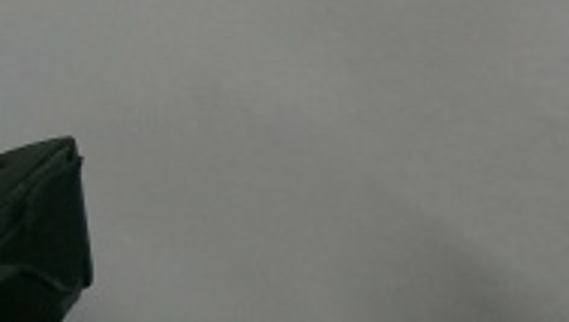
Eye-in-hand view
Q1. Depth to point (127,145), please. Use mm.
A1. 165

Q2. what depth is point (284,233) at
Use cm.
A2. 15.2

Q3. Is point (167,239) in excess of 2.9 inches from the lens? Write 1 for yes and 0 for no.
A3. 1

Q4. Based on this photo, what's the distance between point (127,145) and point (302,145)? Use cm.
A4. 4.3

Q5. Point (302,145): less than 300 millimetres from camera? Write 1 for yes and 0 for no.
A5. 1

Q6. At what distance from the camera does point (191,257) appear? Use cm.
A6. 15.3

